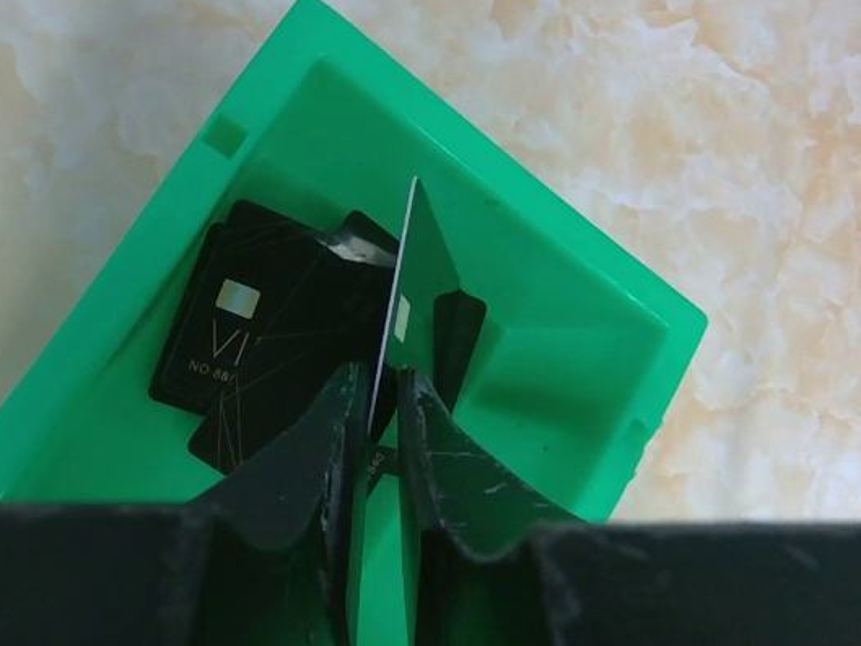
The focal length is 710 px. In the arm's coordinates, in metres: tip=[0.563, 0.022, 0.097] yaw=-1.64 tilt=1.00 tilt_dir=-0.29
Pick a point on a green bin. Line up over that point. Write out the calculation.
Green bin: at (321, 134)
Spot straight below the gripper: (303, 380)
Offset right in the picture ~ -0.006 m, after correcting for the viewing angle (in raw pixels, the point is right of the landing spot)
Offset up in the picture ~ 0.062 m
Picture right, in the arm's axes = (cos(yaw), sin(yaw)) = (cos(-1.64), sin(-1.64)) = (-0.069, -0.998)
Picture up, in the arm's axes = (-sin(yaw), cos(yaw)) = (0.998, -0.069)
Move = offset right * picture right + offset up * picture up = -0.006 * (-0.069, -0.998) + 0.062 * (0.998, -0.069) = (0.062, 0.002) m
Goal = tip + move = (0.563, 0.022) + (0.062, 0.002) = (0.625, 0.024) m
Length of the move = sqrt(0.062**2 + 0.002**2) = 0.062 m
Lined up before the move (within 0.02 m)? 0.062 >= 0.02, so no
